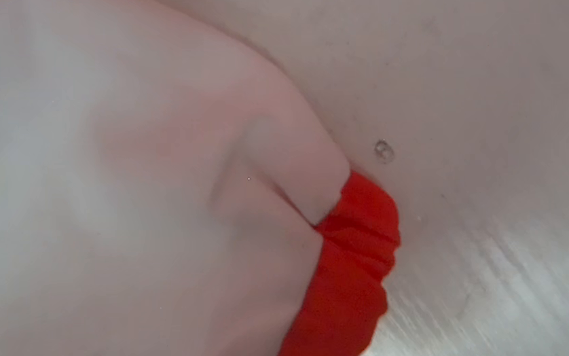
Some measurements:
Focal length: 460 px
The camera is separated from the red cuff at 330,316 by 12 cm.
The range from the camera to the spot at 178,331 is 12 cm.
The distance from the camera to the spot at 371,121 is 12 cm.
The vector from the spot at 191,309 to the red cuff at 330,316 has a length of 4 cm.
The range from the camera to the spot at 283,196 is 12 cm.
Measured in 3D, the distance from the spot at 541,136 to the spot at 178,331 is 10 cm.
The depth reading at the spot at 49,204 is 12 cm.
